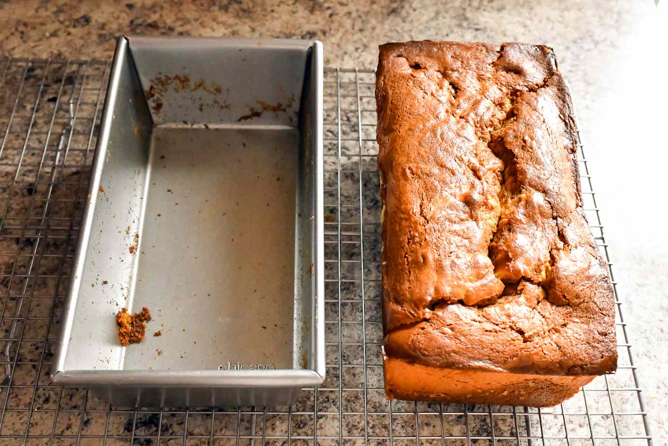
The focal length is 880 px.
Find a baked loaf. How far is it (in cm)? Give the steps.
Pixel: (486, 229)
Edges: (456, 44), (512, 402)
Apparent size = √((512 - 456)² + (402 - 44)²) = 362 px
True size ≈ 18.9 cm
Depth = focal length × true size / apparent size = 880 × 18.9 / 362 = 45.9 cm
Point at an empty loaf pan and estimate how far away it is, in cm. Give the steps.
Pixel: (204, 227)
Edges: (180, 404), (226, 40)
Apparent size = √((226 - 180)² + (404 - 40)²) = 367 px
True size ≈ 21.7 cm
Depth = focal length × true size / apparent size = 880 × 21.7 / 367 = 52.0 cm
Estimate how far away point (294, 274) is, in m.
0.52
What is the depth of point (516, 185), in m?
0.47
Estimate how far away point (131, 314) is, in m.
0.51
